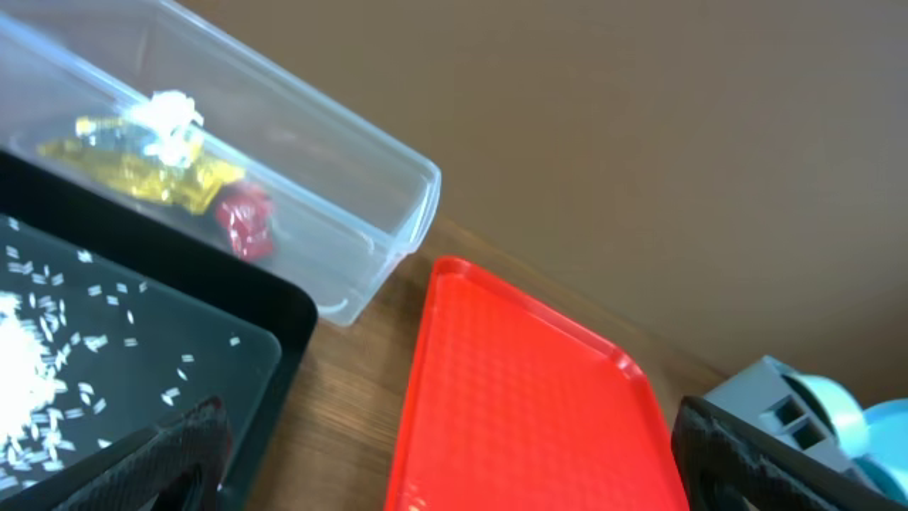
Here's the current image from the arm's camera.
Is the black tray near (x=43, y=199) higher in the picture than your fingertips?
Yes.
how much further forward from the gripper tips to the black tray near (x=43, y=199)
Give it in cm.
Close to 18.8 cm.
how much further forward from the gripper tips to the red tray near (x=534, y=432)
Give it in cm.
Close to 21.6 cm.
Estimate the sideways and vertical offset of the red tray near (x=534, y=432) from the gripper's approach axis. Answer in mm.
Shift 68 mm to the right and 235 mm down.
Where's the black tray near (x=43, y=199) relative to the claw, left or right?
Left for the black tray near (x=43, y=199).
